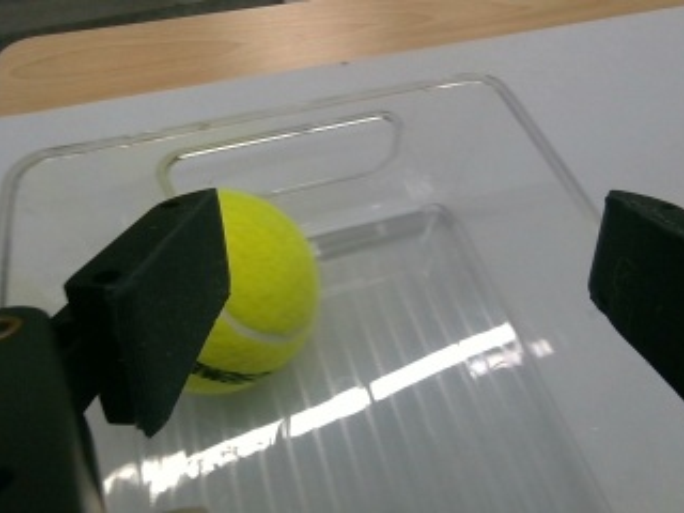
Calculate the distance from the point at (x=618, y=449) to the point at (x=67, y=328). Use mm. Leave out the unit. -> 184
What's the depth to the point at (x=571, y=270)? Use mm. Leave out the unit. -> 205
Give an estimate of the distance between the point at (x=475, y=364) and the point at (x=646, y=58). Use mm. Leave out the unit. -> 252
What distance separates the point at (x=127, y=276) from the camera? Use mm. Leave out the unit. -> 71
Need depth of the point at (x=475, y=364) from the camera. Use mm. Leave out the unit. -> 182
